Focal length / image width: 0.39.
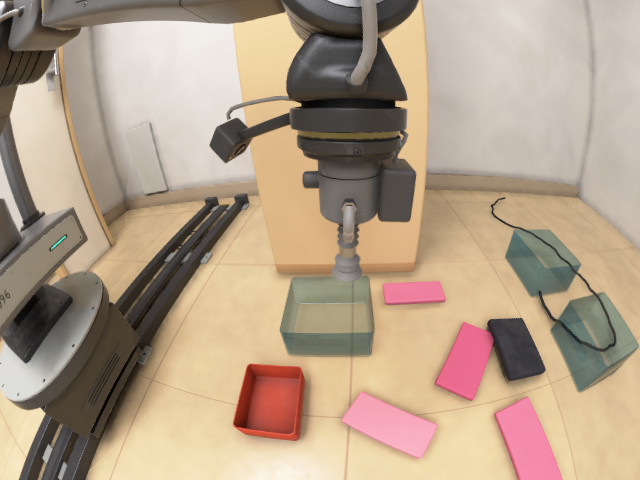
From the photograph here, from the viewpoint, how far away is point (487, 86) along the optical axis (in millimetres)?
961

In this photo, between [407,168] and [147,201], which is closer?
[407,168]

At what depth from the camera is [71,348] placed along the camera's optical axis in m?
0.266

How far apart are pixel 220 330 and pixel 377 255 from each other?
50.5 centimetres

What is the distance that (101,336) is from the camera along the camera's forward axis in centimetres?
35.5

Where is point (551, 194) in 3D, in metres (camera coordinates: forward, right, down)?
(1.170, 1.596, -0.314)

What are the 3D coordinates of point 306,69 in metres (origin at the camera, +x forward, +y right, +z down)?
(0.099, -0.006, -0.081)

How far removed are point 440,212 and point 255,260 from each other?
0.848m

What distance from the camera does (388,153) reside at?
12.6 cm

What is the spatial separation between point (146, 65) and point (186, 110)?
0.478 m

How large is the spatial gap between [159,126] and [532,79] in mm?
2332

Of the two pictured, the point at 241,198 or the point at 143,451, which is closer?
the point at 143,451

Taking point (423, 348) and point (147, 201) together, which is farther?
point (147, 201)

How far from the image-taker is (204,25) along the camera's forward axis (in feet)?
3.004

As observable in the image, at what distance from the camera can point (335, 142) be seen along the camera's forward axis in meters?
0.117

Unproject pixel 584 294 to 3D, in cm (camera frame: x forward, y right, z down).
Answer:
(50.9, 94.2, 19.4)

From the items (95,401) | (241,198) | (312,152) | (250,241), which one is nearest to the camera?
(312,152)

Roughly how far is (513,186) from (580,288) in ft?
2.890

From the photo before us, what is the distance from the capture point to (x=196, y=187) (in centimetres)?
146.7

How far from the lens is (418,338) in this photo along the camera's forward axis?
1.802 feet

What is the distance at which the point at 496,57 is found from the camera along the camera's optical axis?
2.796 ft

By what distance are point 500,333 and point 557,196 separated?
1506 mm

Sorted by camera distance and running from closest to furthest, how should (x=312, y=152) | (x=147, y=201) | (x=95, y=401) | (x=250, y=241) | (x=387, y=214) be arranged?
1. (x=312, y=152)
2. (x=387, y=214)
3. (x=95, y=401)
4. (x=250, y=241)
5. (x=147, y=201)
